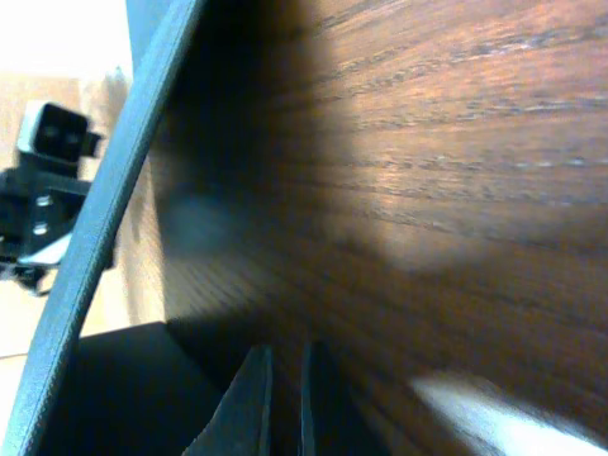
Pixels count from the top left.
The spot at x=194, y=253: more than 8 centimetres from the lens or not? yes
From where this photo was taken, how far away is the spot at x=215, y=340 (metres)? 0.174 metres
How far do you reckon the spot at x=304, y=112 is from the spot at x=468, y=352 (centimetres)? 5.8 centimetres
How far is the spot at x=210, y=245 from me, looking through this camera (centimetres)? 16.5 centimetres
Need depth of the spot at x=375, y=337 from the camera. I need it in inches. 3.2 inches
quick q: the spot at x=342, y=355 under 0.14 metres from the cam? yes
